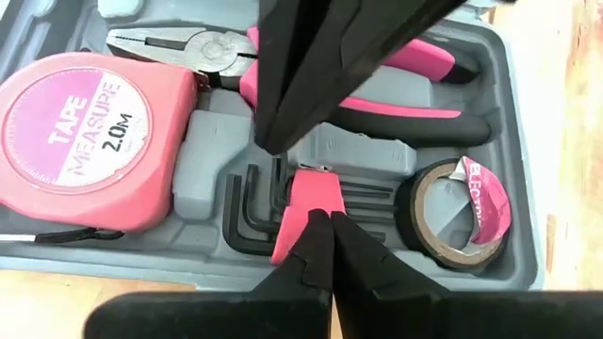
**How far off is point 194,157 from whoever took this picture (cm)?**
approx. 10.5 cm

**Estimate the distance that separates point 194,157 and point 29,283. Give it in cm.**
approx. 6.7 cm

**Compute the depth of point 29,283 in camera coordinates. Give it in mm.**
approx. 99 mm

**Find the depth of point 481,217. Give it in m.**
approx. 0.112 m

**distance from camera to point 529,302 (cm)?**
approx. 3.5 cm

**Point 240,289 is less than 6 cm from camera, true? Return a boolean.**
false

